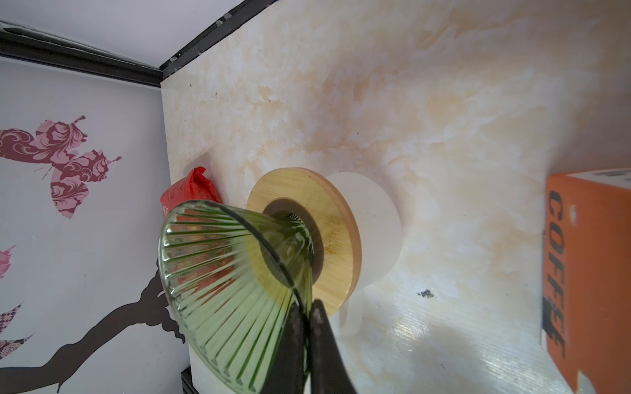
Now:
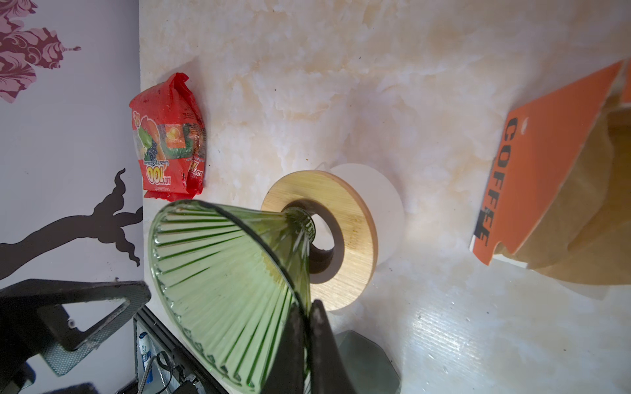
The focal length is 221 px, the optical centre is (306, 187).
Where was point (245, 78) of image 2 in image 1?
[254, 163]
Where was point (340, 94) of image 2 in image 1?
[345, 171]
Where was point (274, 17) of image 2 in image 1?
[271, 106]
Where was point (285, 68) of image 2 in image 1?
[288, 150]
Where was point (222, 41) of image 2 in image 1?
[230, 132]
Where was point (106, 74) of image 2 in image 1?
[142, 172]
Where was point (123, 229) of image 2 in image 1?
[167, 308]
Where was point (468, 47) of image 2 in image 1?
[475, 110]
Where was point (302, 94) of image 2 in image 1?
hidden
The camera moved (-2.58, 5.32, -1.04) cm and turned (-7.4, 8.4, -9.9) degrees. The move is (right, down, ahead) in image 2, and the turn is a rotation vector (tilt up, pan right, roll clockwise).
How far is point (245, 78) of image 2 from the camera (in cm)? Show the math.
Match in image 1: (254, 163)
Lens distortion: small, but non-square pixels can throw off triangulation
Estimated depth ≈ 30.9 cm
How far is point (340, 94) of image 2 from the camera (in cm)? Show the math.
Match in image 1: (345, 171)
Lens distortion: small, but non-square pixels can throw off triangulation
Estimated depth ≈ 24.0 cm
